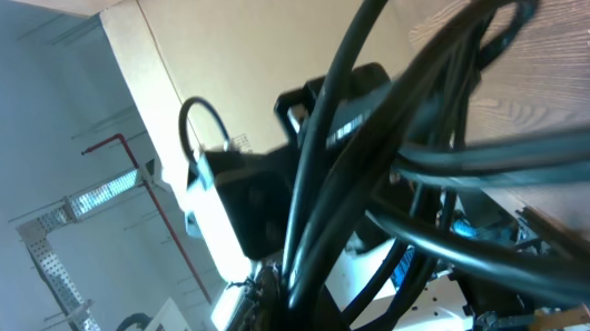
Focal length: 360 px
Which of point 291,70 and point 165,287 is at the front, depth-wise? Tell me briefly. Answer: Point 291,70.
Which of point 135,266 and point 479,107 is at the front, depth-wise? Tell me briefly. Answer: Point 479,107.
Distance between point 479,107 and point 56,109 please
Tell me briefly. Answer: Approximately 3.44 metres.
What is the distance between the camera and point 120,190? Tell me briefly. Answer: That's 2.87 metres.
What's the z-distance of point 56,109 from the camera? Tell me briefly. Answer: 3.09 metres, roughly.
